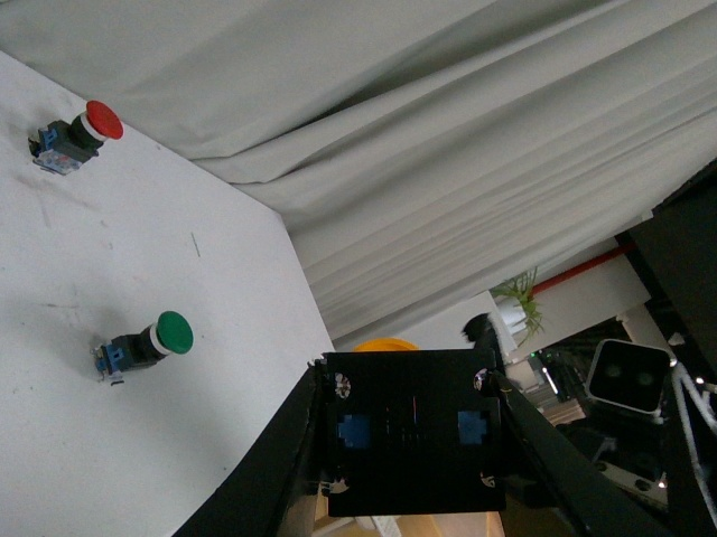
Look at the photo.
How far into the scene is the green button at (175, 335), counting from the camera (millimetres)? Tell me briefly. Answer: Maybe 367 millimetres.
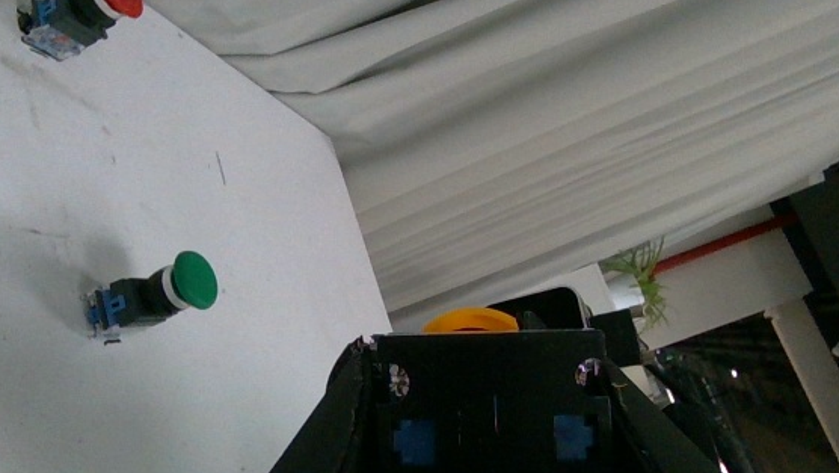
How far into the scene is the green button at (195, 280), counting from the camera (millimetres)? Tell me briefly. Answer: Maybe 371 millimetres.
